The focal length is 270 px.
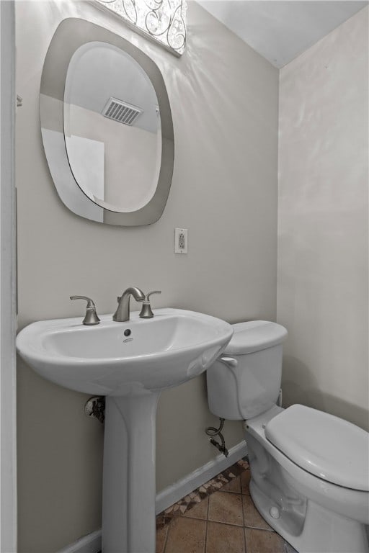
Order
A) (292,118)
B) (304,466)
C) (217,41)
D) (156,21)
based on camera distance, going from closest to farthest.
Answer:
(304,466), (156,21), (217,41), (292,118)

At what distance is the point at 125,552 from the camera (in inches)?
32.4

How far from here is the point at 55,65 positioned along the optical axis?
34.8 inches

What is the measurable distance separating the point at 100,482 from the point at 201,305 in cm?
76

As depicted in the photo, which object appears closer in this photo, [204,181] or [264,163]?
[204,181]

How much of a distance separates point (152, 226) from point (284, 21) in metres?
1.22

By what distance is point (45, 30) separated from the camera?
87 centimetres

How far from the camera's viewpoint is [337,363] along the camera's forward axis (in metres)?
1.36

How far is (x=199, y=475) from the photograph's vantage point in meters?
1.25

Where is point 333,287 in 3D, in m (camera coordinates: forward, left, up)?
(1.39, -0.75, -0.06)

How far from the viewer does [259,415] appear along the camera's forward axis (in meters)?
1.21

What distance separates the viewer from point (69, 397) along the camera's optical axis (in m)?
0.92

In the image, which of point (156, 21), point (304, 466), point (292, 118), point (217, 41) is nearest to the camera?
point (304, 466)

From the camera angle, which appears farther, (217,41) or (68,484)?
(217,41)

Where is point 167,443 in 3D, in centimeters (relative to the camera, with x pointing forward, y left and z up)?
(115, 7, -70)

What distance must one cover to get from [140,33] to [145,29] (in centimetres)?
2

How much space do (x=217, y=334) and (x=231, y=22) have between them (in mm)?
1505

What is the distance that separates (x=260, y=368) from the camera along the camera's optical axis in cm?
116

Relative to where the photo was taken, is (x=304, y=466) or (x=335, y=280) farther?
(x=335, y=280)

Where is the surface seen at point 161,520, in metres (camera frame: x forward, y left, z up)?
(1.08, 0.09, -0.97)

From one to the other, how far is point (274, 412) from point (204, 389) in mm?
333

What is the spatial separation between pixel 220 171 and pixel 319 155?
55 cm

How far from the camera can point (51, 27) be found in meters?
0.88
